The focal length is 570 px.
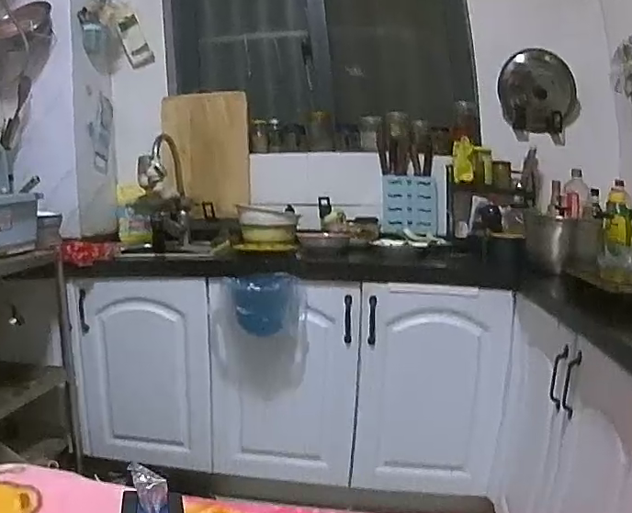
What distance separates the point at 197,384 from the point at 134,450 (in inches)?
12.38

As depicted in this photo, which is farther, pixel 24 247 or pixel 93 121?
pixel 93 121

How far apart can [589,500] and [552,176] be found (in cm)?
131.6

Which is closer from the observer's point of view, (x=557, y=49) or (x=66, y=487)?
(x=66, y=487)

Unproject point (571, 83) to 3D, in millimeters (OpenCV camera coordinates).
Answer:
(938, -635, 1801)

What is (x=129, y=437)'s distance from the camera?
5.166 ft

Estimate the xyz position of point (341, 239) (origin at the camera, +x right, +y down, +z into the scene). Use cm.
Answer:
(7.7, -5.3, 169.5)

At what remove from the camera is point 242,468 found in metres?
1.55

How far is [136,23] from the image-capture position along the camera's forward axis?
78.77 inches

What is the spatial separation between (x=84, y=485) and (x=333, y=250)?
3.647 feet

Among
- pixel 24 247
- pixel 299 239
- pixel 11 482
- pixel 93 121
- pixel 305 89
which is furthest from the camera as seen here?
pixel 305 89

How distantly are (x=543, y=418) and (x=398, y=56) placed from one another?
1406mm

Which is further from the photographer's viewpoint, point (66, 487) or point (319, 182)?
point (319, 182)

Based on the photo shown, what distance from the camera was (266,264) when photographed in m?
1.46

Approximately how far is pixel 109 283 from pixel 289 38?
1.23 metres

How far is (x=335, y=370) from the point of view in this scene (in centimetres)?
148.1

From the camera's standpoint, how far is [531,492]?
1.12 m

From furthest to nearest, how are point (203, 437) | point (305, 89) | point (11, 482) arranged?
point (305, 89) > point (203, 437) > point (11, 482)

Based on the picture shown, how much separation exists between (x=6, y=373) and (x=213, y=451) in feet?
2.16

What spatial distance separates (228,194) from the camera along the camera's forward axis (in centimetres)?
198.3

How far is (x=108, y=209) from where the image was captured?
1992mm

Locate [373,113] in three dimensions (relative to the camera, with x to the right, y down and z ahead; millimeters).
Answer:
(230, -526, 2039)

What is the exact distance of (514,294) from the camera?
1.41m
